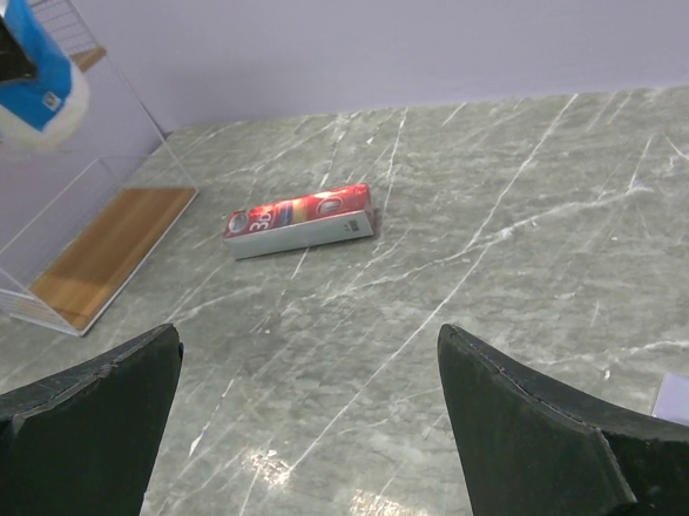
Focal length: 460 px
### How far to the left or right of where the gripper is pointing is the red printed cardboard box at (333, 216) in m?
0.015 right

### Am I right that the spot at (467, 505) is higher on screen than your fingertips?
no

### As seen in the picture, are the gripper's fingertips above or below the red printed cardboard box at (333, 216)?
below

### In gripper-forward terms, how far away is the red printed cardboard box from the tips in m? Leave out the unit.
0.330

